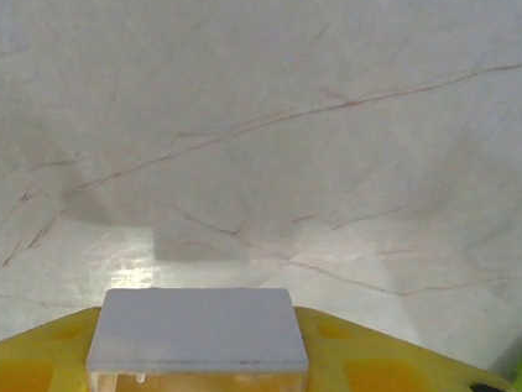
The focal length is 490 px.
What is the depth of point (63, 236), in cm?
11.6
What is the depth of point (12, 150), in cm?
11.0
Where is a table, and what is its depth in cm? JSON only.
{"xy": [177, 40], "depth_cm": 10.2}
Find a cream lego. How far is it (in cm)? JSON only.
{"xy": [198, 329], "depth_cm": 7.6}
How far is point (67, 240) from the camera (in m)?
0.116
